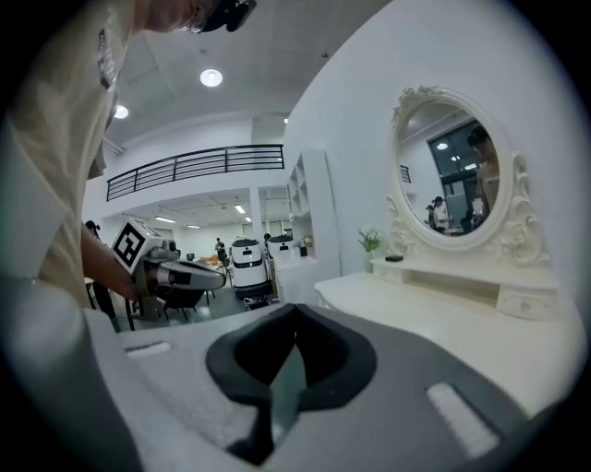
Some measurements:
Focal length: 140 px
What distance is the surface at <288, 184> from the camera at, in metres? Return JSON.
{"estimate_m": 2.173}

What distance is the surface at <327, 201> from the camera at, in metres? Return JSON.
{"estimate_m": 1.378}

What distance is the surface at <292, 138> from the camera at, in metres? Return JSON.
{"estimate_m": 2.509}

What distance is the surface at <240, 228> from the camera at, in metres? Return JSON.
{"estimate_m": 4.870}

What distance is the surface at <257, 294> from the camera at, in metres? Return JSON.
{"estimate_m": 2.408}

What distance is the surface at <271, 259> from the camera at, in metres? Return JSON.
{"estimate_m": 2.718}

